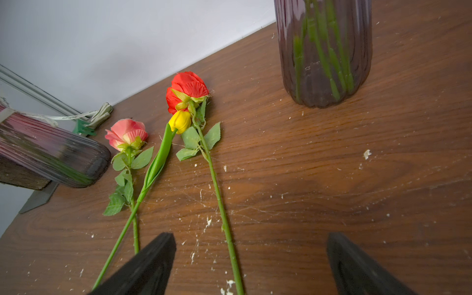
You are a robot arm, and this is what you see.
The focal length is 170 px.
Lateral offset, tool tip to the yellow tulip? A rough figure will do.
Answer: 0.12 meters to the left
How far does the arm still need to advance before the fingertips are even with the yellow tulip? A rough figure will do.
Answer: ~0.24 meters
I'm teleoperating. How do I nudge the gripper in its own frame to get to the thin leafy rose stem near x=238, y=282? A rough figure will do.
Answer: 0.00 meters to the left; 0.09 meters down; 0.02 meters forward
